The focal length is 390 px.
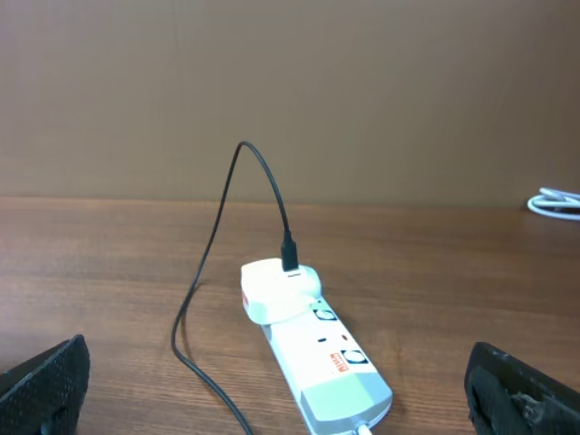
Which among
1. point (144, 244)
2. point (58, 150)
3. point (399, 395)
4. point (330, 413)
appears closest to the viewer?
point (330, 413)

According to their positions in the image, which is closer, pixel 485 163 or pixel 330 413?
pixel 330 413

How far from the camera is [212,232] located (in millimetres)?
555

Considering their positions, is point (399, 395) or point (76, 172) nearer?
point (399, 395)

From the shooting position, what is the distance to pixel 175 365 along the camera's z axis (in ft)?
1.096

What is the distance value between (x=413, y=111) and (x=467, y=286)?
26.8cm

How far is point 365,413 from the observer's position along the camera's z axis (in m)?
0.269

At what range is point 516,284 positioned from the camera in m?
0.443

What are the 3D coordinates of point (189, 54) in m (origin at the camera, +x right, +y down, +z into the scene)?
(-0.146, -0.235, 0.561)

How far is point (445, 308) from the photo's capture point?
0.403 m

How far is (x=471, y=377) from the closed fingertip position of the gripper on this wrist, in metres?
0.047

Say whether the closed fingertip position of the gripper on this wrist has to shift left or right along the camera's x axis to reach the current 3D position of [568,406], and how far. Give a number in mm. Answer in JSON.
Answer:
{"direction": "right", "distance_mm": 49}

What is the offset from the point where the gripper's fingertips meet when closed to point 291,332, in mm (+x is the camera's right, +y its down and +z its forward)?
(5, 63, 238)

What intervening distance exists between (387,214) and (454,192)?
4.62 inches

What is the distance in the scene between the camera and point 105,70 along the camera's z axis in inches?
22.82

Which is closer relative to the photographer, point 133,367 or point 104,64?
point 133,367

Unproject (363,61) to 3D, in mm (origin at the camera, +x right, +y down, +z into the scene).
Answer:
(101, -218, 547)

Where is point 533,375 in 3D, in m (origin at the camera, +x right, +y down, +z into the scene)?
(0.046, 0.030, 0.075)

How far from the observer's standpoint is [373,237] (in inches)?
21.38

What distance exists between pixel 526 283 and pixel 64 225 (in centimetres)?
62.2

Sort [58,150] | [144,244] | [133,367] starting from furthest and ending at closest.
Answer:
[58,150] → [144,244] → [133,367]

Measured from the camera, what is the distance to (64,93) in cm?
60.0

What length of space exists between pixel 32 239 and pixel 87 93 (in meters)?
0.237

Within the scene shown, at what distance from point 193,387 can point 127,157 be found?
44.7 cm

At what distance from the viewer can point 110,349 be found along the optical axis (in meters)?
0.350

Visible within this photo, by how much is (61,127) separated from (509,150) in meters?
0.703

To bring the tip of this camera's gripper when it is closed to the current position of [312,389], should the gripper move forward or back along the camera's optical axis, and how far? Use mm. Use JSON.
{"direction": "forward", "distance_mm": 188}
